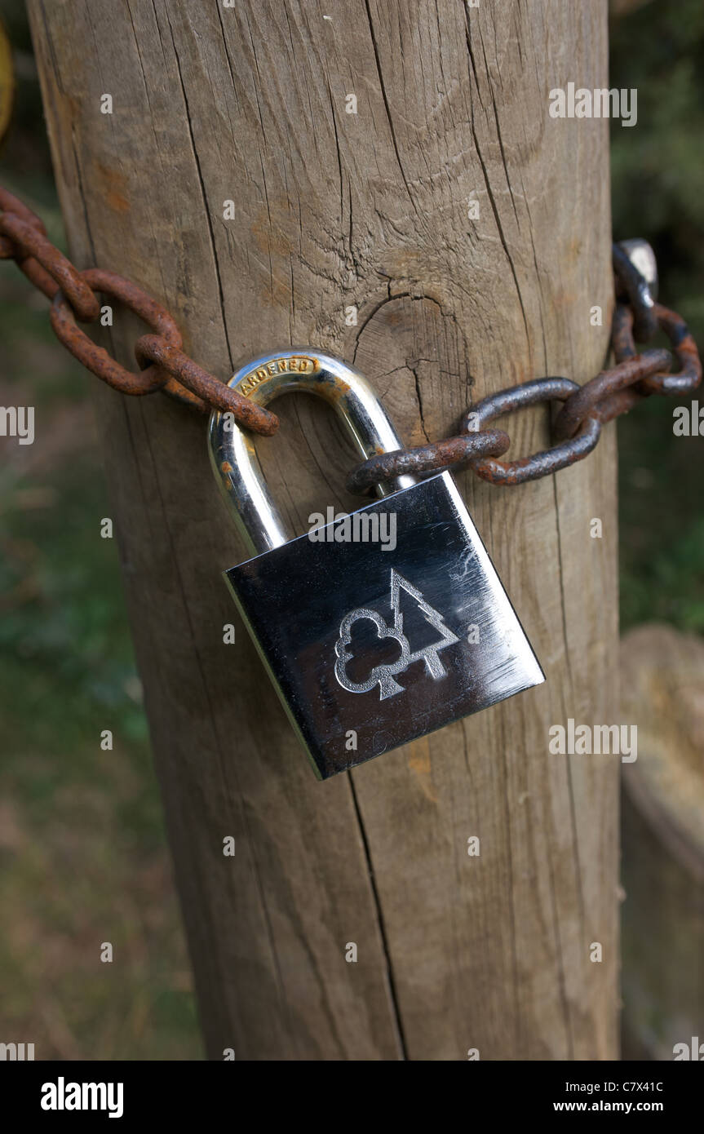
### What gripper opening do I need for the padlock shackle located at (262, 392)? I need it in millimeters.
44 mm

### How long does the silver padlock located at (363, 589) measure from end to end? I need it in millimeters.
101 mm

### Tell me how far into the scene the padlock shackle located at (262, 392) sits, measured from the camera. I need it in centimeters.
28.2 cm

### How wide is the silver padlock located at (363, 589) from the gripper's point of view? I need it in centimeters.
6.0 cm

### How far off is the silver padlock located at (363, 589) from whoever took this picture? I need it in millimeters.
284 mm

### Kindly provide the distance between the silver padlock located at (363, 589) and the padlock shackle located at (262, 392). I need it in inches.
2.1 in

